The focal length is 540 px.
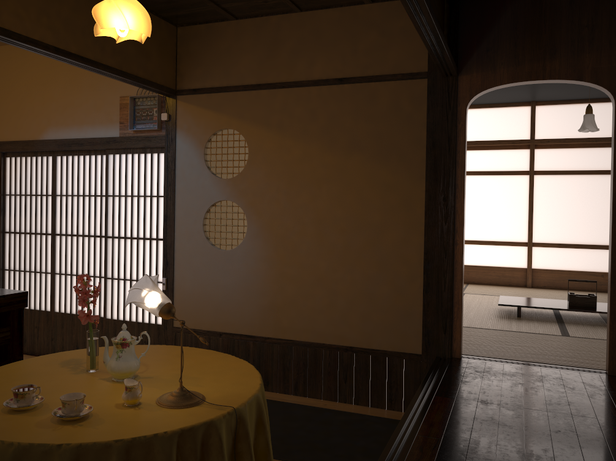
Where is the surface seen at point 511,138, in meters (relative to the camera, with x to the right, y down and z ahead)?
(4.36, -1.97, 11.61)

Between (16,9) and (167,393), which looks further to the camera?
(16,9)

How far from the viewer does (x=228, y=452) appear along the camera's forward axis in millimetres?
2118

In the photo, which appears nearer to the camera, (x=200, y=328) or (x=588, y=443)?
(x=588, y=443)

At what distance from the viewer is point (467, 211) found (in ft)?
38.9

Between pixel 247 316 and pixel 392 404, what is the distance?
1.34 metres

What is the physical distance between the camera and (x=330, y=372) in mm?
4228

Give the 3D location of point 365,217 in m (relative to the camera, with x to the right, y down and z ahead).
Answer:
(0.43, -0.10, 4.10)

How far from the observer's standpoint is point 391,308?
4045 millimetres

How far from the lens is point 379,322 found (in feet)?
13.4

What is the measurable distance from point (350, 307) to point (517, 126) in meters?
8.97

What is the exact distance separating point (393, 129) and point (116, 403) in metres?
2.70

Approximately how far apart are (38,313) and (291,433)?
123 inches

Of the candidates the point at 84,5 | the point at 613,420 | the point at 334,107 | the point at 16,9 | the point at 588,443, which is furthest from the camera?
the point at 334,107

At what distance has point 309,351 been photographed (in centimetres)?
428

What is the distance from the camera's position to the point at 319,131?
421 centimetres

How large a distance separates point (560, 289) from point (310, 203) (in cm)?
483

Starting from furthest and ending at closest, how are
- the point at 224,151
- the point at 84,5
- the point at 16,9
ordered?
the point at 224,151, the point at 84,5, the point at 16,9

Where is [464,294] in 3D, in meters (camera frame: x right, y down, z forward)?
(1.99, 0.81, 6.91)

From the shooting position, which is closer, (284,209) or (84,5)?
(84,5)

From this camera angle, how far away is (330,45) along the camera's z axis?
13.6 feet

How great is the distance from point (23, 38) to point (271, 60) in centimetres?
181

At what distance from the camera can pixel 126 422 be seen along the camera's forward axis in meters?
1.99
